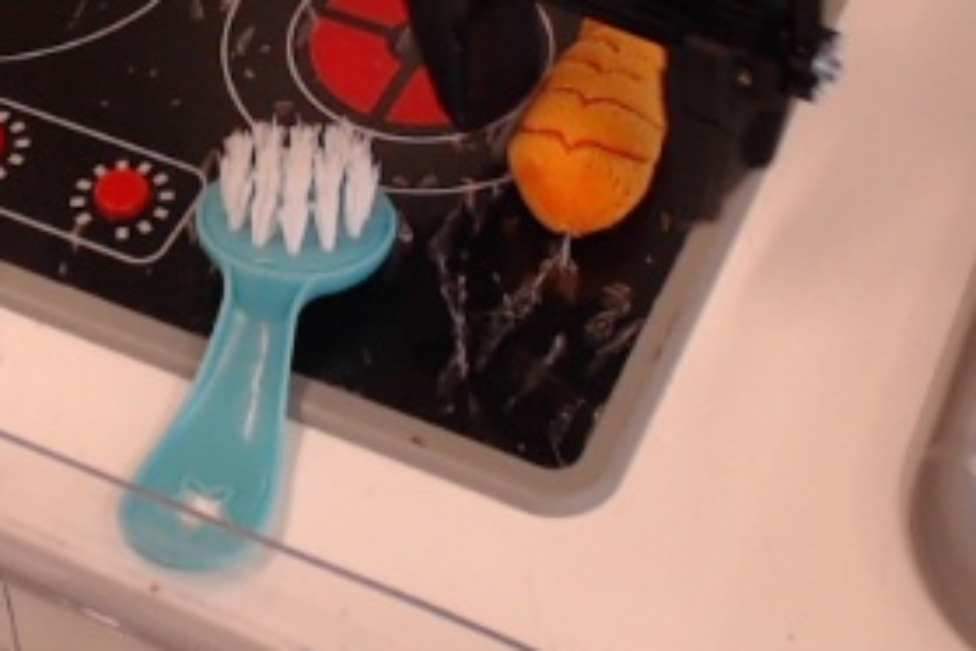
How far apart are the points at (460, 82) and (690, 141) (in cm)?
5.8
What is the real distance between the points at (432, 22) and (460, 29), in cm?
0.6
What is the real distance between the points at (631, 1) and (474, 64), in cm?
4.8
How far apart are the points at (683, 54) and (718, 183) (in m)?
0.03
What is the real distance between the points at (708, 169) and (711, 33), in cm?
3.1
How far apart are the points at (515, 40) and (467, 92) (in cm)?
1.7
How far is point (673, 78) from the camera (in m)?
0.39
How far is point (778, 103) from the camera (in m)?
0.41
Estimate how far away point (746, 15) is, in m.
0.39
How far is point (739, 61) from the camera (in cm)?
38.4
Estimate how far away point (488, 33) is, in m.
0.44
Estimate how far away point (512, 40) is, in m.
0.45
